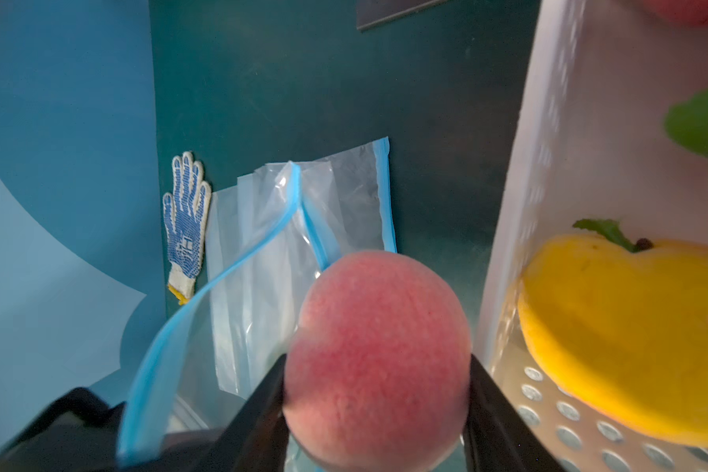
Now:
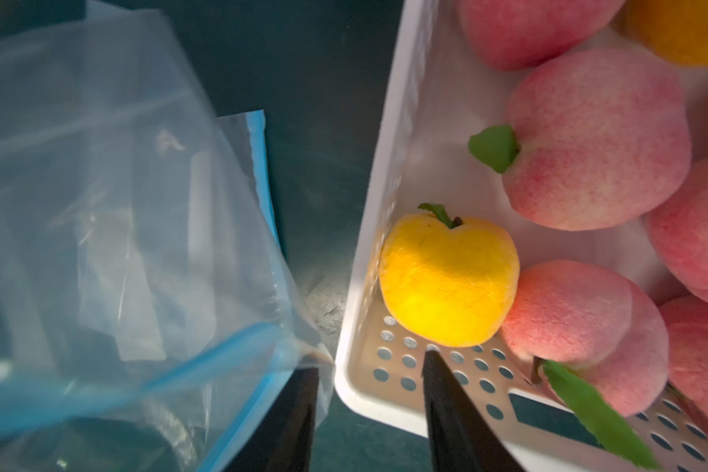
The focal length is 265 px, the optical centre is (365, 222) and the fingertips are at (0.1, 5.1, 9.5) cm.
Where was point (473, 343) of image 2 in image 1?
[700, 442]
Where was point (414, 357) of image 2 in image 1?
[576, 432]
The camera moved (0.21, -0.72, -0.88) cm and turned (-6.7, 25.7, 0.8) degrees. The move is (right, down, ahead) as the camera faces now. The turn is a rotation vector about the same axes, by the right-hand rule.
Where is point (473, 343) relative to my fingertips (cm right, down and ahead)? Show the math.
Same point in image 1: (700, 442)
Lens distortion: small
Without the rotation = (700, 442) rotated by (6.7, -25.7, -0.8) degrees = (485, 337)
Shift in x = 485 − 473 = 12 px
Pixels from centre = 485 − 365 = 120 px
Depth = (focal length × move right − pixels from centre × move ahead) ÷ shift = (265 × 0.21 − 120 × (-0.88)) ÷ 12 = (55.65 − (-105.6)) ÷ 12 = 161.25 ÷ 12 = 13.4 cm
Right of the camera ≈ 5.5 cm
Down from the camera ≈ 5.7 cm
From the fingertips = (right, down, depth) − fingertips = (5.5, 5.7, 13.4) − (0.1, 5.1, 9.5) = (5.4, 0.6, 3.9) cm
If I closed now, would that point be between the fingertips? no
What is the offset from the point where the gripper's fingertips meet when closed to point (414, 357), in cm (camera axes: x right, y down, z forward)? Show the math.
Same point in image 1: (576, 432)
Lens distortion: small
Without the rotation = (576, 432) rotated by (6.7, -25.7, -0.8) degrees = (420, 351)
Shift in x = 420 − 414 = 6 px, too small to triangulate
Depth ≈ 15.9 cm
Right of the camera ≈ 2.9 cm
Down from the camera ≈ 7.5 cm
From the fingertips = (right, down, depth) − fingertips = (2.9, 7.5, 15.9) − (0.1, 5.1, 9.5) = (2.8, 2.4, 6.4) cm
If I closed now, would that point be between the fingertips? no
